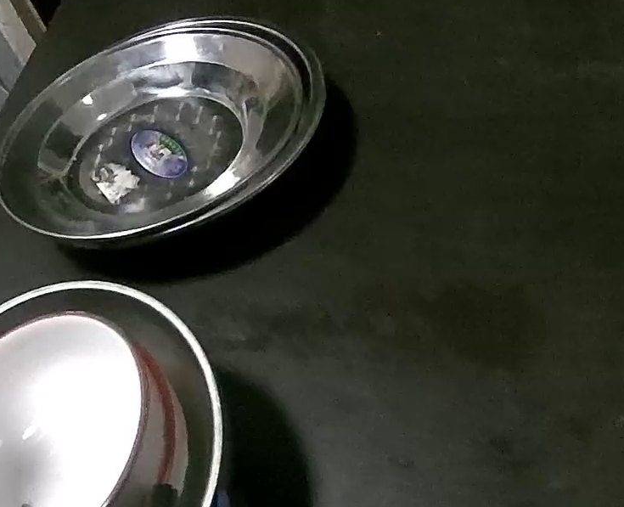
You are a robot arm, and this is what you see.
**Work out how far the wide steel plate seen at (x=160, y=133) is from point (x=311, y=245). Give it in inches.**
~4.3 inches

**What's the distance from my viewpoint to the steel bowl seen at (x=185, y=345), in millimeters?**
~166 millimeters

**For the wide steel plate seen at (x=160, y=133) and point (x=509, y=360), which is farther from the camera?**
The wide steel plate seen at (x=160, y=133)

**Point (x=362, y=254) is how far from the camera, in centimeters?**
~27.2 centimeters

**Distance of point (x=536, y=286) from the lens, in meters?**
~0.250 meters

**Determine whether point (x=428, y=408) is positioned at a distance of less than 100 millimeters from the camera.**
No

